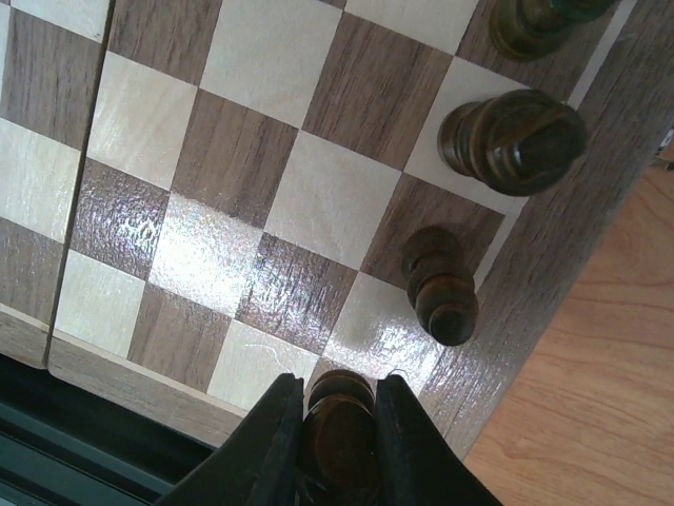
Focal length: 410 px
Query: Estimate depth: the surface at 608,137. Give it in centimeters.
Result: 10.1 centimeters.
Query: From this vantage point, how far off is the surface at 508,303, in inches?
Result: 4.6 inches, roughly.
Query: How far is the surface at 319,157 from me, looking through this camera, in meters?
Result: Close to 0.112 meters.
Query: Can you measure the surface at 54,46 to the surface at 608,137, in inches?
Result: approx 5.9 inches
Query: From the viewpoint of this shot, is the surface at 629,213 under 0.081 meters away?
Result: no
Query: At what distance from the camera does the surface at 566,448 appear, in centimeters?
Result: Maybe 15.4 centimeters.
